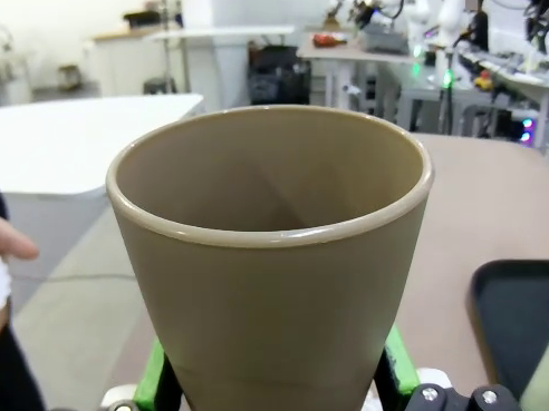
[INFO] estimated 3D distance, the spot at [60, 75] to the spot at [480, 128]: 15.0 feet.
[INFO] deeper of the spot at [461, 130] and the spot at [66, 95]: The spot at [66, 95].
[INFO] camera depth of the spot at [60, 75]: 14.4 feet.
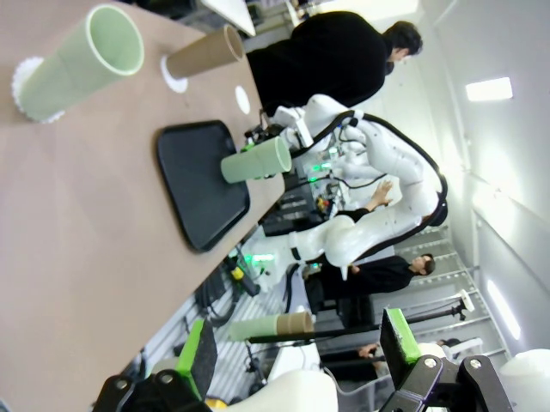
[INFO] estimated 3D distance, the spot at [69, 194] to the spot at [155, 78]: 1.1 feet.
[INFO] deeper of the spot at [456, 222] and the spot at [504, 306]: The spot at [456, 222].
[INFO] camera depth of the spot at [101, 118]: 1.4 feet.
